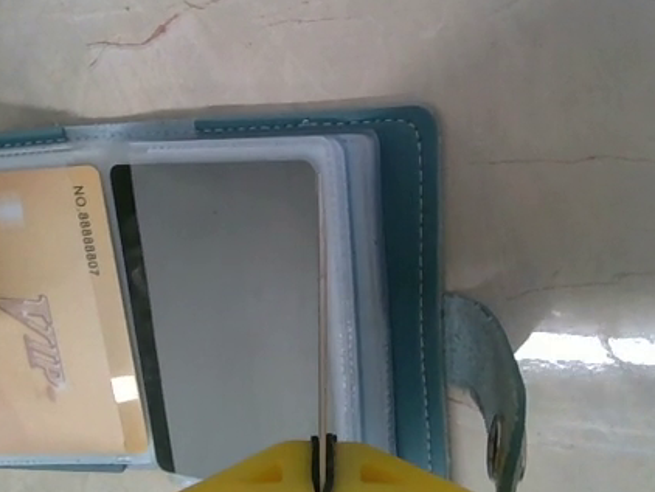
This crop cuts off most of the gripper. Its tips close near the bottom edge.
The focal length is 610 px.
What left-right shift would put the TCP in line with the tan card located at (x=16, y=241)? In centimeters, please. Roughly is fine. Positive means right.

-8

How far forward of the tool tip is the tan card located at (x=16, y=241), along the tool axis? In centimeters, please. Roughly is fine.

8

